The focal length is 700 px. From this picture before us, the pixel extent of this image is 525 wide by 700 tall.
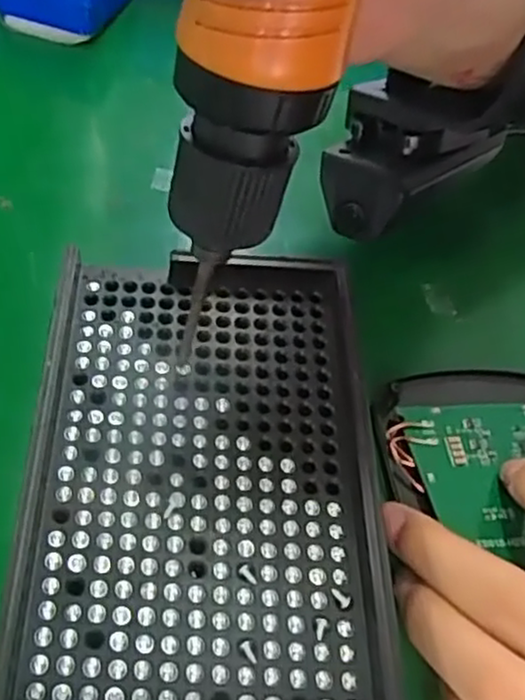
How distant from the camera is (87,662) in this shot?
0.156 metres

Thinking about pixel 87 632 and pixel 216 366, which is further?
pixel 216 366

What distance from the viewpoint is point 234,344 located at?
8.40 inches

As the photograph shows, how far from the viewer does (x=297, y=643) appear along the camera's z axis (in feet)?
0.546

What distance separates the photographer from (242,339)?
21.5cm

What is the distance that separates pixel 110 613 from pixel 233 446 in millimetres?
55

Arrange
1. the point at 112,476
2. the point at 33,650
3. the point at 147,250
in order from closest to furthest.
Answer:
the point at 33,650
the point at 112,476
the point at 147,250

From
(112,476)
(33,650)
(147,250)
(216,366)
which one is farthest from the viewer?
(147,250)

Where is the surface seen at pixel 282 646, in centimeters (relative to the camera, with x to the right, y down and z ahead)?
(0.4, 7.0, 16.6)

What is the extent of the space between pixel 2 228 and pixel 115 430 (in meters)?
0.102

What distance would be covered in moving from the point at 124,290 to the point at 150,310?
1.2 centimetres

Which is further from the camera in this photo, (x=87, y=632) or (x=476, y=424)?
(x=476, y=424)

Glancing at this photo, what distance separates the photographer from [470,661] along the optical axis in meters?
0.158

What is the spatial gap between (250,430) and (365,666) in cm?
6.6

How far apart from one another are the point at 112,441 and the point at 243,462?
3.7cm

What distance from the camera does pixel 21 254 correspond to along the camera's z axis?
24.1cm

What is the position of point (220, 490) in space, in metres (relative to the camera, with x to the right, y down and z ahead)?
(-0.012, 0.038, 0.185)

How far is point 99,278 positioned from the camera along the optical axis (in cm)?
22.1

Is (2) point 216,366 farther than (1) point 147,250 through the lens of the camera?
No

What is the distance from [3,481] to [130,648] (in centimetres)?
6.3

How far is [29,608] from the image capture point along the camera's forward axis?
160 mm

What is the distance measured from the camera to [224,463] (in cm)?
19.1

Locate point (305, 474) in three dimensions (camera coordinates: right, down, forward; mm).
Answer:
(10, 34, 192)
